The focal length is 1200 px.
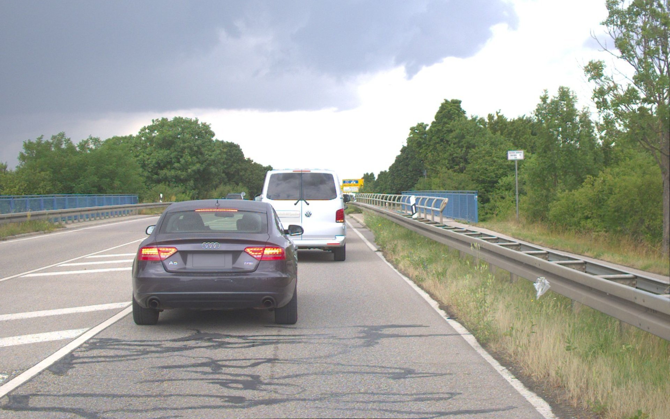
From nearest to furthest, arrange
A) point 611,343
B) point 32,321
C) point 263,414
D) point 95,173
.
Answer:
point 263,414
point 611,343
point 32,321
point 95,173

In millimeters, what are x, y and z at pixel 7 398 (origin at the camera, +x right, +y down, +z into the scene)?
(-2397, 1415, 8805)

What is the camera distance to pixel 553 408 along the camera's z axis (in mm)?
8423

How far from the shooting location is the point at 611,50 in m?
26.6

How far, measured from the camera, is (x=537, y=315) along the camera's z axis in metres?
12.2

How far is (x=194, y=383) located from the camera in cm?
947

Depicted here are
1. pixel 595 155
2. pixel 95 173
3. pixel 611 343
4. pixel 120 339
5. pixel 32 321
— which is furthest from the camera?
pixel 95 173

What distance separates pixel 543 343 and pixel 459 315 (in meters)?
3.87

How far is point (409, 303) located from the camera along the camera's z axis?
1584cm

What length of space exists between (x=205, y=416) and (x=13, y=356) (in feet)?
11.5

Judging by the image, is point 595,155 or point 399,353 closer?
point 399,353

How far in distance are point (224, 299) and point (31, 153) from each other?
61.8 meters

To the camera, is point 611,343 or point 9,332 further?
point 9,332

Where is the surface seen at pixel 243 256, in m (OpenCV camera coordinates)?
(-0.92, 0.53, 12.40)

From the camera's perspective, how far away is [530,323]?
11682 mm

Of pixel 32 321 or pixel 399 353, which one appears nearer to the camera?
pixel 399 353

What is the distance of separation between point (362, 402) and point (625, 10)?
19311mm

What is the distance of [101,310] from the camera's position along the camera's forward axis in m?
15.1

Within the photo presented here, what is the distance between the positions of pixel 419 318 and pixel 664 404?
22.2 feet

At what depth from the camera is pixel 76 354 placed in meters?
11.1

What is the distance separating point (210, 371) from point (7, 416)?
2344 millimetres

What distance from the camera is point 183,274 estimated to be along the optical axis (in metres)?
12.4

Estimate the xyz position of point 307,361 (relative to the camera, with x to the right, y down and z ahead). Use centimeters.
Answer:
(-22, 138, 1061)
